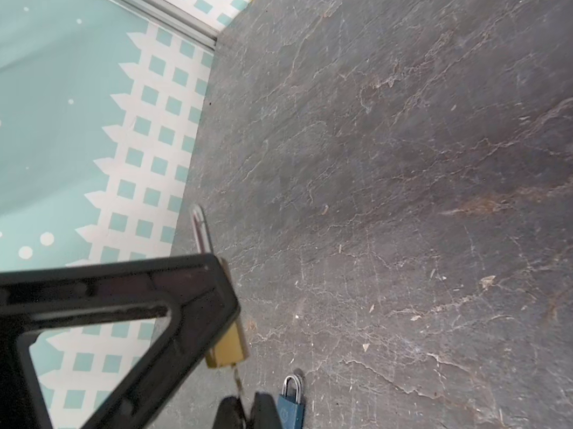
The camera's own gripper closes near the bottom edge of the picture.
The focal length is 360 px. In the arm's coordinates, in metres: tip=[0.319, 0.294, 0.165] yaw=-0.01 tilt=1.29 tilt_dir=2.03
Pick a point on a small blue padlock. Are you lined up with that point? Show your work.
Small blue padlock: pixel (291, 407)
Spot straight below the gripper: (244, 422)
Error right in the image: about -0.157 m, after correcting for the viewing angle (in raw pixels, the point is right of the landing spot)
Error up in the image: about 0.024 m
Image right, in the arm's axes = (cos(yaw), sin(yaw)) = (cos(-0.01), sin(-0.01)) = (1.000, -0.010)
Image up, in the arm's axes = (-sin(yaw), cos(yaw)) = (0.010, 1.000)
Move = error right * image right + error up * image up = -0.157 * (1.000, -0.010) + 0.024 * (0.010, 1.000) = (-0.157, 0.026) m
Target = tip + move = (0.319, 0.294) + (-0.157, 0.026) = (0.162, 0.320) m
Length of the move = sqrt((-0.157)^2 + 0.026^2) = 0.159 m
Lined up (within 0.02 m)? 0.159 >= 0.02, so no
